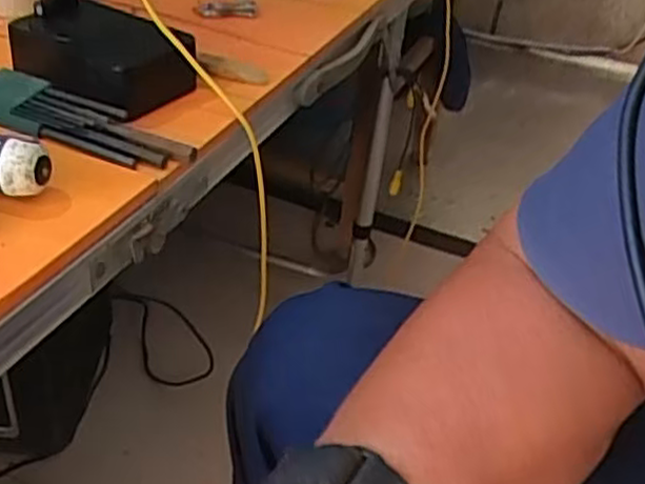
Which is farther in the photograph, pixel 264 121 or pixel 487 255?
pixel 264 121

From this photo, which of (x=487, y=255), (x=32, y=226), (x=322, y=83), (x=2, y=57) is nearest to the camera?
(x=487, y=255)

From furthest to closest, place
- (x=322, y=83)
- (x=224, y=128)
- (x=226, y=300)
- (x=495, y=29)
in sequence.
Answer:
(x=495, y=29), (x=226, y=300), (x=322, y=83), (x=224, y=128)

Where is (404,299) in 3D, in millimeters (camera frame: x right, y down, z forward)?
(43, 31, 420)

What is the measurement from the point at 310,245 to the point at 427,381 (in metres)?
0.985

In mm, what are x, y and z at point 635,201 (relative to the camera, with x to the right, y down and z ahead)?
(104, -13, 279)

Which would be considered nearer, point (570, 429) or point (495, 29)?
point (570, 429)

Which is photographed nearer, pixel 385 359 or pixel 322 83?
pixel 385 359

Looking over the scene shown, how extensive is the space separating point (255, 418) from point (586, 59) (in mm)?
1579

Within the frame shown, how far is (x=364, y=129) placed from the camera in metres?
1.018

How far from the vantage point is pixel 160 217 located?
45.6 centimetres

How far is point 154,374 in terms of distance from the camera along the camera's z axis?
1045 millimetres

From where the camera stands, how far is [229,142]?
517 millimetres

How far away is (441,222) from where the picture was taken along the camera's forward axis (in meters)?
1.376

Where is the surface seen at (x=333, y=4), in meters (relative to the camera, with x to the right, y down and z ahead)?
(0.008, -0.213, 0.710)

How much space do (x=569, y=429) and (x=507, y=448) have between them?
0.032 meters

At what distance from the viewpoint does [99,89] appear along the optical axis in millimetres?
502

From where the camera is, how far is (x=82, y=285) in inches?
16.05

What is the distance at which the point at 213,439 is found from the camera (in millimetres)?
995

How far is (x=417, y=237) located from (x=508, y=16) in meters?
0.642

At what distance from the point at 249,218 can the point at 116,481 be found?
61.0cm

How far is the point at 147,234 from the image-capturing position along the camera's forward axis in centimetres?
43.7

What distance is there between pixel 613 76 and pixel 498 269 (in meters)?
1.550
